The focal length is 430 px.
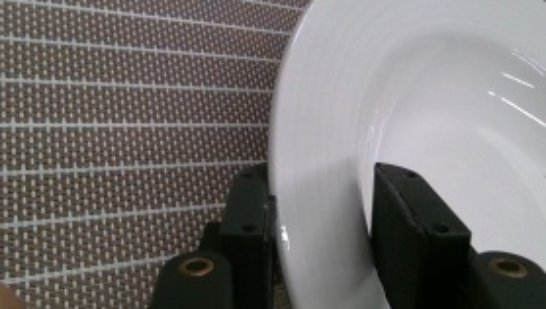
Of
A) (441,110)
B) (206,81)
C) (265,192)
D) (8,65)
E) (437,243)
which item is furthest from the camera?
(441,110)

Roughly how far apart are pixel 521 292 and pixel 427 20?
108mm

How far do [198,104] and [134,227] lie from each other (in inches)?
1.71

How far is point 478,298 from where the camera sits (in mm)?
64

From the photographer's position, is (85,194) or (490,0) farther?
(490,0)

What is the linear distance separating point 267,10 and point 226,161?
66 millimetres

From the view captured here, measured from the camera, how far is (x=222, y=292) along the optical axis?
0.212 feet

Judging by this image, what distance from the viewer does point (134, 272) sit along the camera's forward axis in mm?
105

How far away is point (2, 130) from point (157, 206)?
0.04 meters

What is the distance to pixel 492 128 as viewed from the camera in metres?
0.18

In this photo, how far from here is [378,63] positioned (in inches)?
4.77

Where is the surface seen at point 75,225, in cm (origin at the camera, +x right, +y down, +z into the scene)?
(-4.8, 1.8, 10.4)

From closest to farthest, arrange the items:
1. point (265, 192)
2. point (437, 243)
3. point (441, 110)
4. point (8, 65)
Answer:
1. point (437, 243)
2. point (265, 192)
3. point (8, 65)
4. point (441, 110)

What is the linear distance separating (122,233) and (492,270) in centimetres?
8.5

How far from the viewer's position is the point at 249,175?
0.10m

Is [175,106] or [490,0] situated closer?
[175,106]

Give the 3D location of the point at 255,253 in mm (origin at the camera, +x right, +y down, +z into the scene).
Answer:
(-3, 18, 76)

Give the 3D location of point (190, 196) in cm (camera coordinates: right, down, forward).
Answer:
(-2.3, 1.2, 12.0)

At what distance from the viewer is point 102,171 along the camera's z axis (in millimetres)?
113

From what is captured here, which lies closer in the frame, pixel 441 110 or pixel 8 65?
pixel 8 65

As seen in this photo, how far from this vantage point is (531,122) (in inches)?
7.07

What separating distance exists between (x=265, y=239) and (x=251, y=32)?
0.321 ft

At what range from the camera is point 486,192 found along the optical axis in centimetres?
16.5
